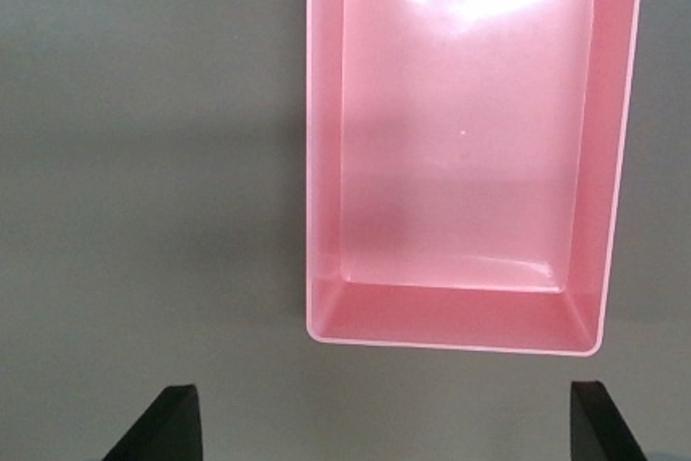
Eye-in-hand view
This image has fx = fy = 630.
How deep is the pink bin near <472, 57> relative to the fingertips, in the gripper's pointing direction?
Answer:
16.1 in
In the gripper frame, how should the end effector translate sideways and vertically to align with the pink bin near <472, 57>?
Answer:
Right: 2.2 in; up: 4.3 in
